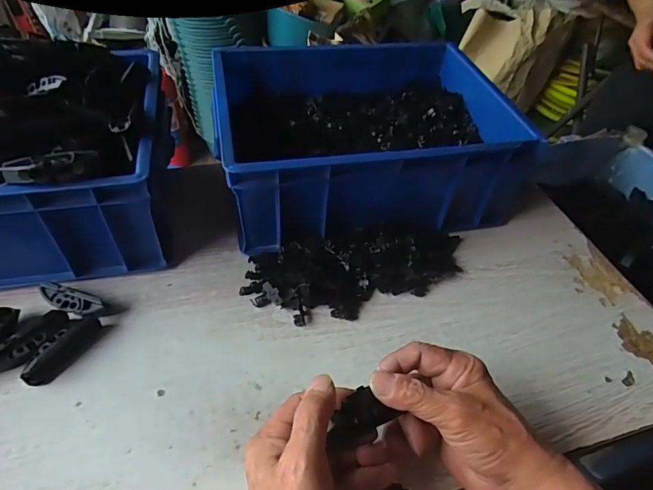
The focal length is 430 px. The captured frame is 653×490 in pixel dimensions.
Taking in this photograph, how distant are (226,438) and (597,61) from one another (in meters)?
1.711

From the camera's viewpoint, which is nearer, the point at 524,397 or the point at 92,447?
the point at 92,447

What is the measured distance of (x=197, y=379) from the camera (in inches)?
15.24

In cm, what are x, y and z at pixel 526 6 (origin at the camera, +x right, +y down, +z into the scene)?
(68.7, -81.7, 146.2)

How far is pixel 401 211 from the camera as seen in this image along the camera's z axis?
0.489 metres

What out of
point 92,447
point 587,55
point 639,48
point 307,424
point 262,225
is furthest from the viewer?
point 587,55

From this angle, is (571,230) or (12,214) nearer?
(12,214)

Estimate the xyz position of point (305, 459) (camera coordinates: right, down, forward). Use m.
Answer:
(-0.012, 0.126, 0.254)

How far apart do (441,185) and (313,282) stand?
0.174 meters

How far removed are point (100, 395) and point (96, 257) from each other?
0.442ft

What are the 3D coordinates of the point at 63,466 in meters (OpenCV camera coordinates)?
(-0.201, 0.169, 0.334)

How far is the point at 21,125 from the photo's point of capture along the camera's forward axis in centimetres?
37.9

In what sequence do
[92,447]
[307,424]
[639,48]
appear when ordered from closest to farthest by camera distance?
1. [307,424]
2. [92,447]
3. [639,48]

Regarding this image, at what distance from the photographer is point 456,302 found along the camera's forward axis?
0.459 meters

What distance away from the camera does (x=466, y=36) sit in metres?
1.532

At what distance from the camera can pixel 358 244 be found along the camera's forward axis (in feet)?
1.543

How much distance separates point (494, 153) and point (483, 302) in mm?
158

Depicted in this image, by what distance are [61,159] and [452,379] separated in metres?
0.355

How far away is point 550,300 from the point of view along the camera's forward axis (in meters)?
0.465

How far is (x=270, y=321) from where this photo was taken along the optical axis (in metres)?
0.430

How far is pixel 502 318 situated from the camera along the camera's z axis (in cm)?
44.9

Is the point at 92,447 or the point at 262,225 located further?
the point at 262,225

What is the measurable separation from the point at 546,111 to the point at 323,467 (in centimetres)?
177.3
